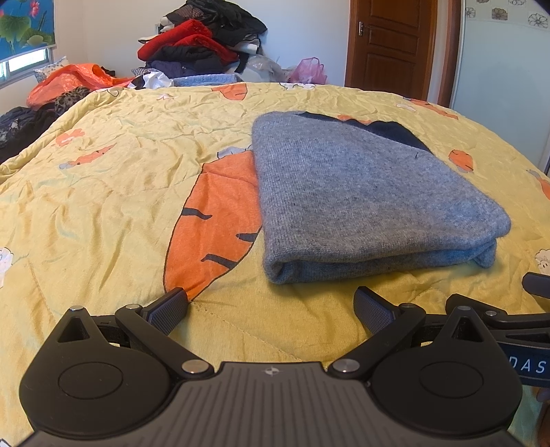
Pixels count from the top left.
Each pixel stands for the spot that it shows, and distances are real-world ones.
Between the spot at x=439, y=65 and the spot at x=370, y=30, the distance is 0.76 m.
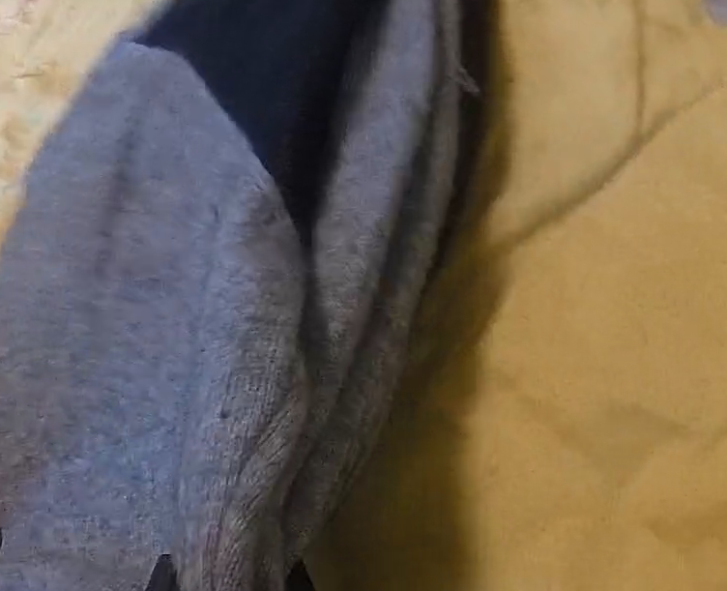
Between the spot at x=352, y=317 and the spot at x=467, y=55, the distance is 0.10 m.
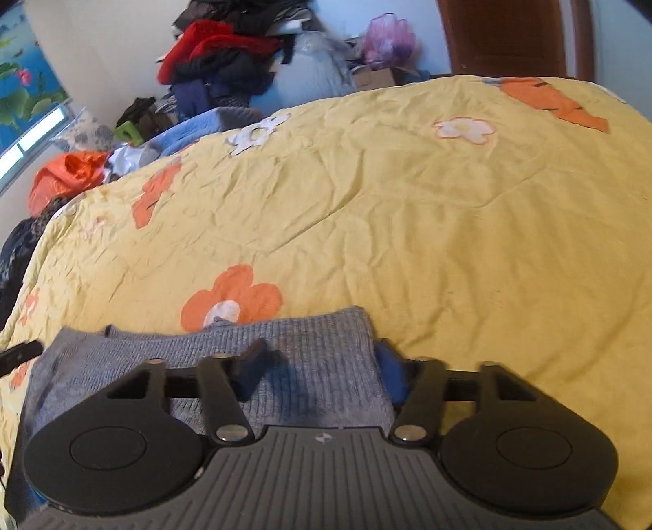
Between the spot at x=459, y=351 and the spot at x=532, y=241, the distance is 0.09 m.
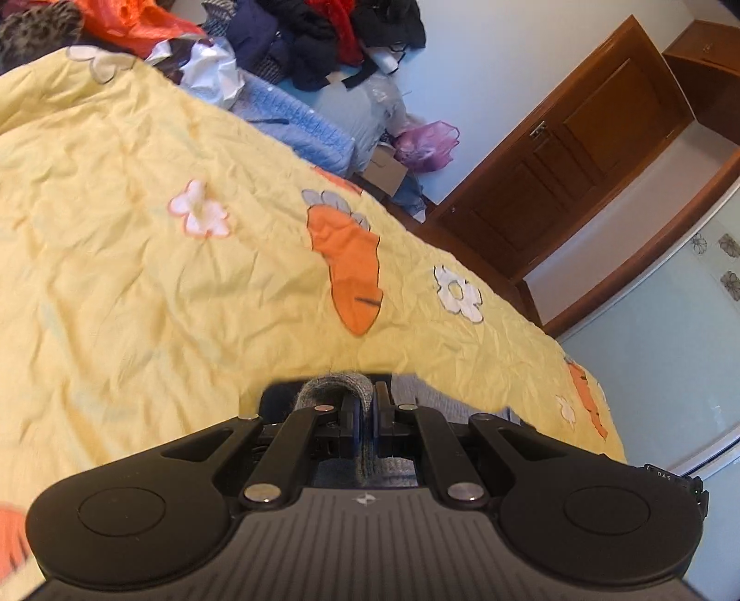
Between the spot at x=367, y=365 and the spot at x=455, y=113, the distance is 1.98 m.
